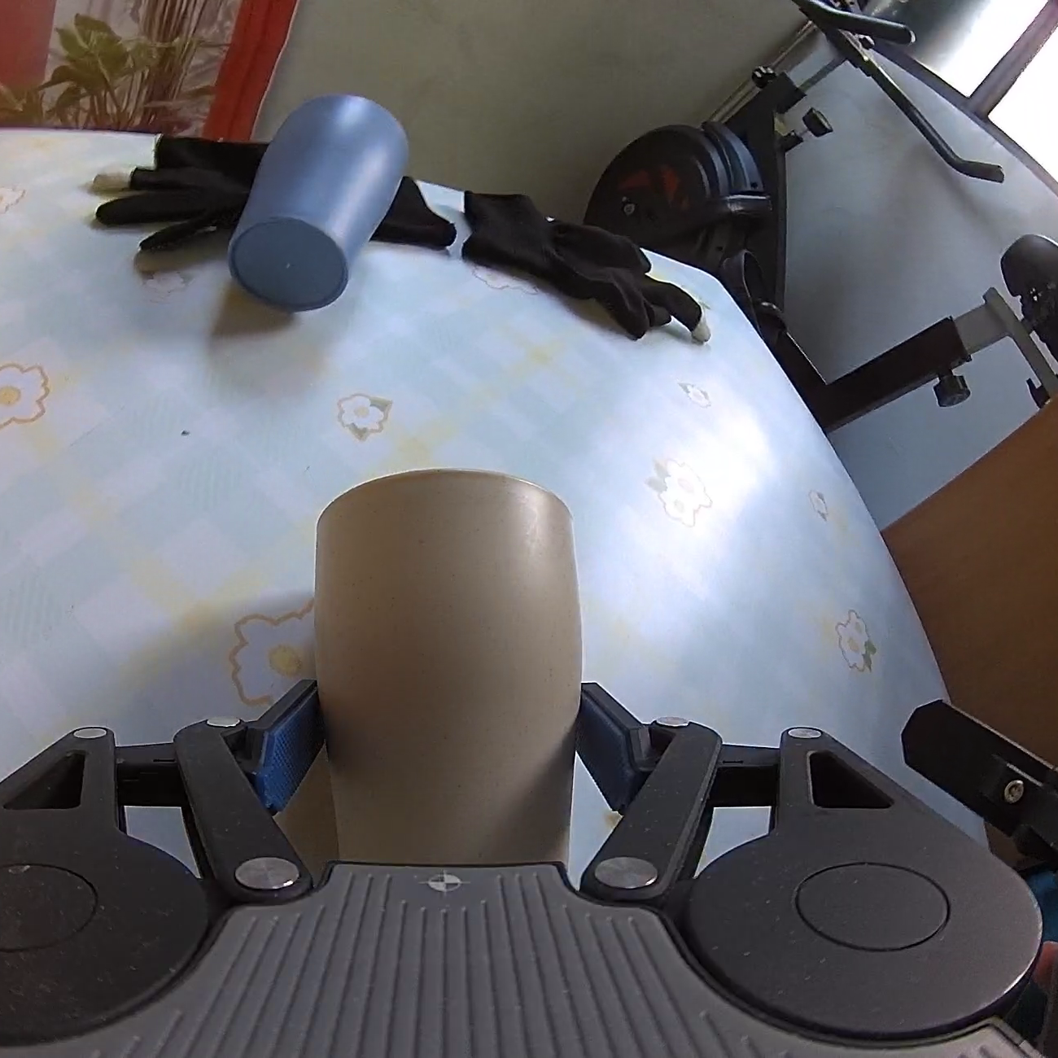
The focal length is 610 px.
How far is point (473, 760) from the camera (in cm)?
11.0
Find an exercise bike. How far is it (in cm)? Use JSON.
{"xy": [699, 196], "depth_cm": 90.2}
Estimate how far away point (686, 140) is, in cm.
92.0
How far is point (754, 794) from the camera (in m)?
0.087
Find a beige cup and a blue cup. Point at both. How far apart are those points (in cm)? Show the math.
Beige cup: pixel (446, 608), depth ≈ 11.3 cm
Blue cup: pixel (333, 167), depth ≈ 21.9 cm
Difference in the image plane ≈ 18.0 cm
Depth difference = 21.9 − 11.3 = 10.6 cm
Straight-line distance = √(difference in the image plane² + depth difference²) = √(18.0² + 10.6²) = 20.9 cm
